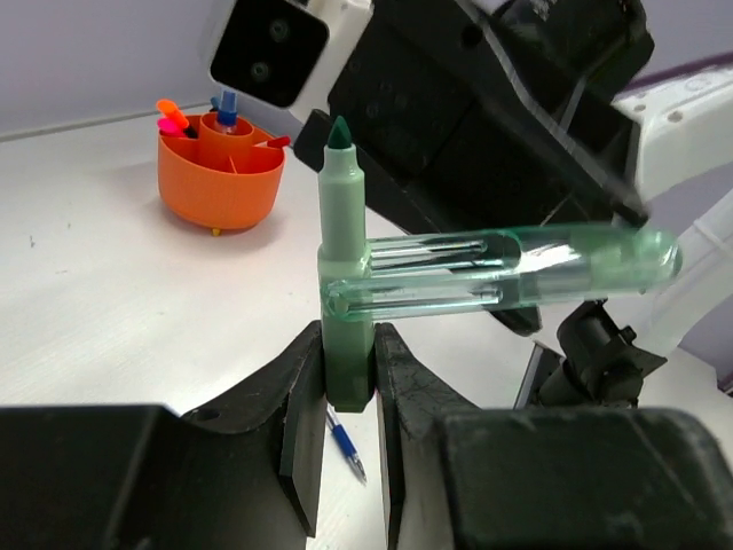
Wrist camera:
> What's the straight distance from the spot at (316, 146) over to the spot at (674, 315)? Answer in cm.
approximately 35.8 cm
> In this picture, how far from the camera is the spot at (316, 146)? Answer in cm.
approximately 18.0 cm
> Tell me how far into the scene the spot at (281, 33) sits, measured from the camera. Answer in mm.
approximately 182 mm
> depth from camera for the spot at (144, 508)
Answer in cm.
approximately 3.0 cm
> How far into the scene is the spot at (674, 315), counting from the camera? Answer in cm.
approximately 38.2 cm
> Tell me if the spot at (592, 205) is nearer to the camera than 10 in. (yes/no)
yes
